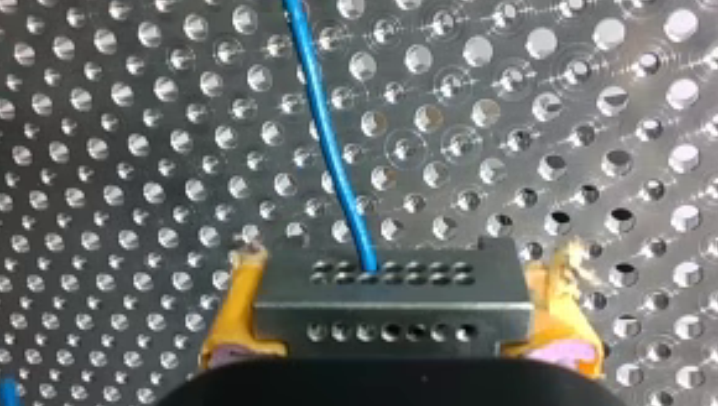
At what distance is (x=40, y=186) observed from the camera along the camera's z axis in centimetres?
32.8

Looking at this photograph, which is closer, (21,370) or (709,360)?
(709,360)

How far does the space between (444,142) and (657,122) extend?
68 mm

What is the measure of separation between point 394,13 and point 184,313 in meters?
0.162

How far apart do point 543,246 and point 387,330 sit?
157mm

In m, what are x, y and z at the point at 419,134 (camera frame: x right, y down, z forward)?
(0.021, -0.023, 0.258)

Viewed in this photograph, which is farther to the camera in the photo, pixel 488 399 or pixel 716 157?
pixel 716 157

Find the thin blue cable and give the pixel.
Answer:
(318, 120)

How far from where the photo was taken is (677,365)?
0.254 m

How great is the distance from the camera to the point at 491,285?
0.112m

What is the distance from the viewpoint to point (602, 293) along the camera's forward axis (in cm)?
25.4

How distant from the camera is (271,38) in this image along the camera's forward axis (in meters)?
0.265

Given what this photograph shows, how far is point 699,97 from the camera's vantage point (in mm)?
221

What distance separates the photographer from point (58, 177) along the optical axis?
1.057 ft

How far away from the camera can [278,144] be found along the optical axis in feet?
0.915

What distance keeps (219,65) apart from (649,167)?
153mm

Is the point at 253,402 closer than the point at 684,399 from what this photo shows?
Yes

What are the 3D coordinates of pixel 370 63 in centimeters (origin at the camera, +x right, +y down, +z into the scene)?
(0.4, -4.7, 25.5)
